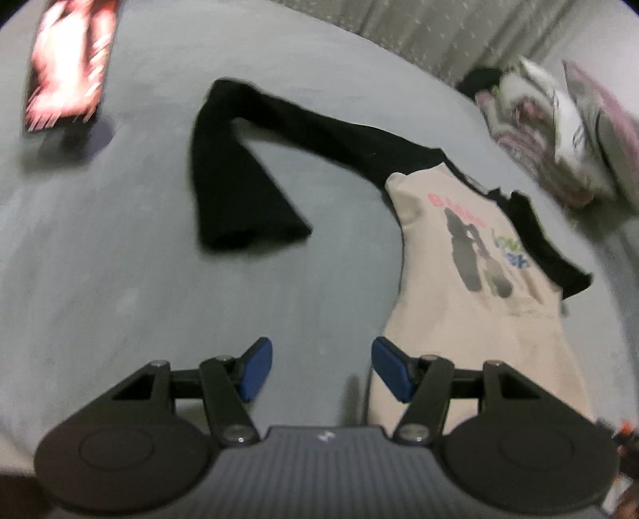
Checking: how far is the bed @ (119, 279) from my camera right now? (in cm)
It's roughly 15.3 centimetres from the lens.
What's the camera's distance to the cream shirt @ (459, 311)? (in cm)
25.5 centimetres.
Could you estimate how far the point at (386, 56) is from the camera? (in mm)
Somewhere near 976 millimetres.
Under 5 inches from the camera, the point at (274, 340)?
nope
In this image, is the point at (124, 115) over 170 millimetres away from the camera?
yep
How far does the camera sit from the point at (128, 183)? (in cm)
About 19.0 centimetres.
